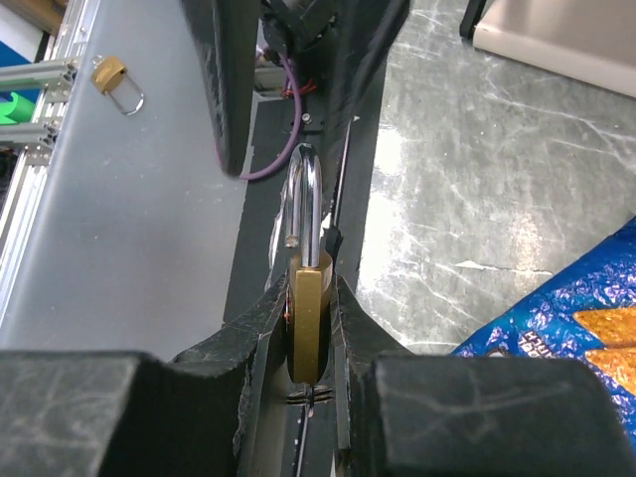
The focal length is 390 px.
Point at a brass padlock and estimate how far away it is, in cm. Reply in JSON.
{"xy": [310, 267], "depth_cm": 10.4}
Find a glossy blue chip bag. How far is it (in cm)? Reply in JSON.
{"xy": [540, 327], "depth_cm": 34.0}
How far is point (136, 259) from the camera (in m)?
0.53
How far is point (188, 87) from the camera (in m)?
0.58
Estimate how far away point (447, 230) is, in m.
0.41
